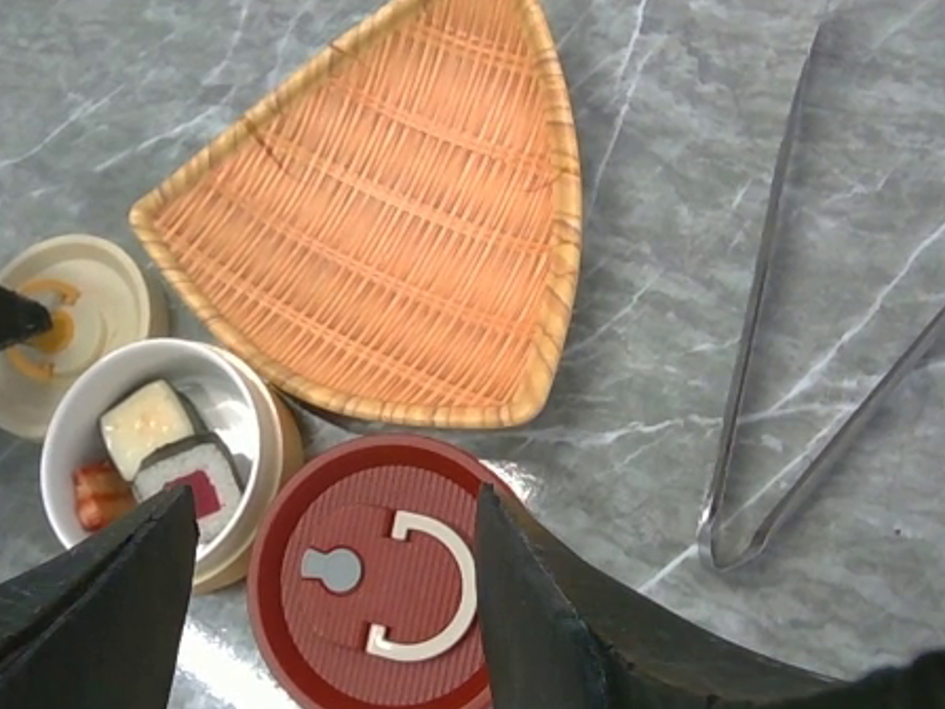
<question>Along the direction of approach, how far does the red lid at (x=365, y=547) lie ahead of the tips, in inches? Reply in plain English.</question>
<answer>Estimated 3.2 inches.</answer>
<question>Left or right: which way must the jaws travel to line up with the food at (x=102, y=492)? Reply in plain English.</question>
<answer>Left!</answer>
<question>How far left or right of the fingertips is the red lid at (x=365, y=547), in inches? Reply in plain English.</question>
<answer>Around 0.3 inches right.</answer>
<question>what's the forward distance to the woven orange basket at (x=374, y=235) from the fingertips along the gripper's pointing direction
Measure in inches. Reply in plain English.</question>
<answer>10.0 inches forward.</answer>
<question>Does the end effector have to travel left to line up with the woven orange basket at (x=374, y=235)?</question>
<answer>No.</answer>
